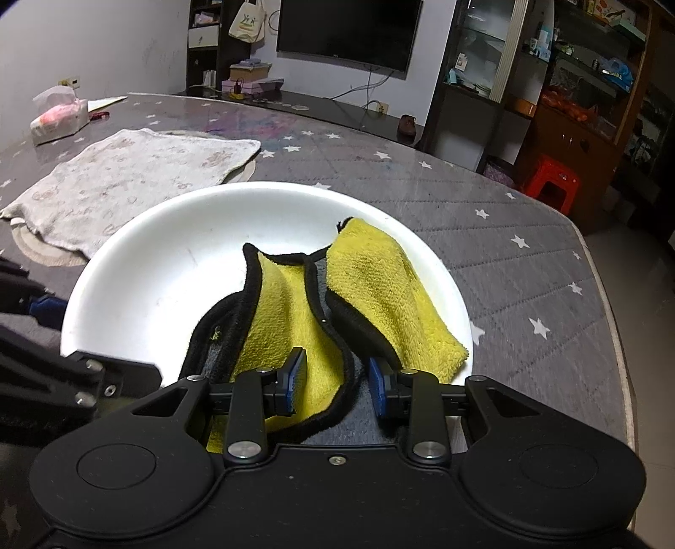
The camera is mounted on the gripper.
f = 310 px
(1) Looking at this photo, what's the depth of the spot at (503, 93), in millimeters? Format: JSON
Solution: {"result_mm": 1344}
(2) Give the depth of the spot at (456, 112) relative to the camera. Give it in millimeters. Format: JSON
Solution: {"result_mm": 1759}
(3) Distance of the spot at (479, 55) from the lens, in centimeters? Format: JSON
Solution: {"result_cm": 133.6}
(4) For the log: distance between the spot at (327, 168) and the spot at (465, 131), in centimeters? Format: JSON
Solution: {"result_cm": 188.0}
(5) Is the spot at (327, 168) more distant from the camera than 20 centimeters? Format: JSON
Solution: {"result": true}
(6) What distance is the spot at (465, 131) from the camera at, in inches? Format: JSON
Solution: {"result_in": 71.3}
